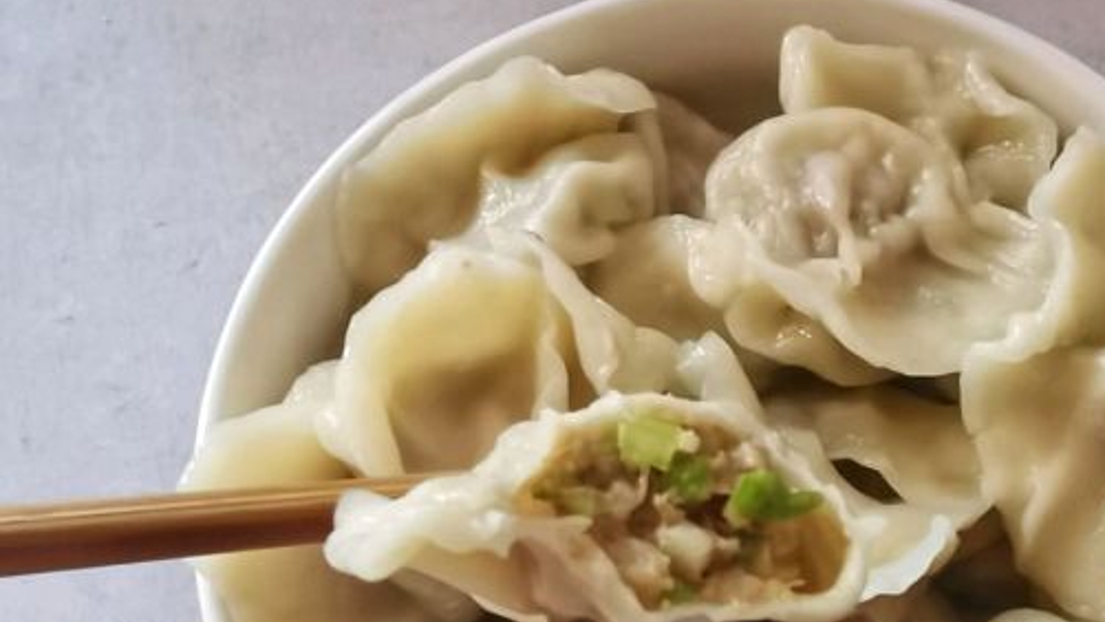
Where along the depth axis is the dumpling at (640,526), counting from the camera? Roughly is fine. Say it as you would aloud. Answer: Twelve inches
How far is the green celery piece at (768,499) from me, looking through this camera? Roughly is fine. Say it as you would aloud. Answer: Twelve inches
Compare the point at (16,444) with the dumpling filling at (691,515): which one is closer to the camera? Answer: The dumpling filling at (691,515)
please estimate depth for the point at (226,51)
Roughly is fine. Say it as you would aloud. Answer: Eighteen inches
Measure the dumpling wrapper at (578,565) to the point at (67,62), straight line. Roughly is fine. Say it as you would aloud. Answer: Eight inches
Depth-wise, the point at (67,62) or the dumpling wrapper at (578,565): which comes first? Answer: The dumpling wrapper at (578,565)
